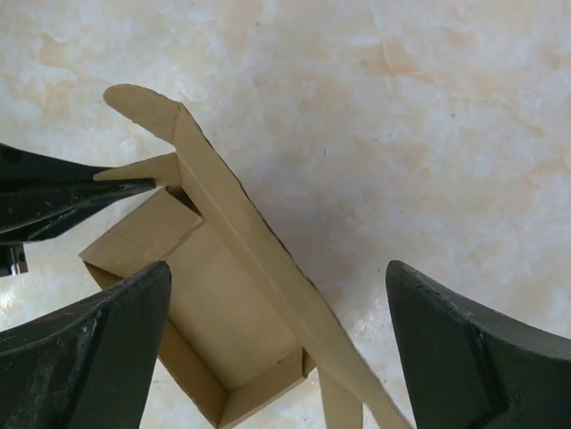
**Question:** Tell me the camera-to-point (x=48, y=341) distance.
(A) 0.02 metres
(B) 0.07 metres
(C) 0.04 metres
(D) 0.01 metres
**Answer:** B

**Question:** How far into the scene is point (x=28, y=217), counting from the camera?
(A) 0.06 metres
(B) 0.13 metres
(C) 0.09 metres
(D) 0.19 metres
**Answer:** D

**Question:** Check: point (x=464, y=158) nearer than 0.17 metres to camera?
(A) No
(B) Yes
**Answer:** A

